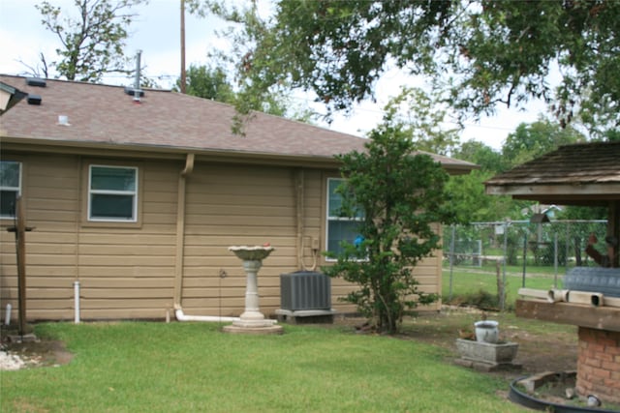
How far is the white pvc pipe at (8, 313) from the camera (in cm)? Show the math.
Opposite edges: (9, 303), (7, 325)
Physical size: about 31.1 cm
Size in the image = sqrt((9 - 7)^2 + (325 - 303)^2) = 22 px
Focal length: about 740 px
Distance from the camera = focal length * physical size / size in the image = 740 * 31.1 / 22 = 1046.1 cm
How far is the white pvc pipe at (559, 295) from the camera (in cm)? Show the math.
Opposite edges: (547, 295), (568, 295)
Physical size: about 18.7 cm
Size in the image = 568 - 547 = 21 px
Distance from the camera = focal length * physical size / size in the image = 740 * 18.7 / 21 = 659.0 cm
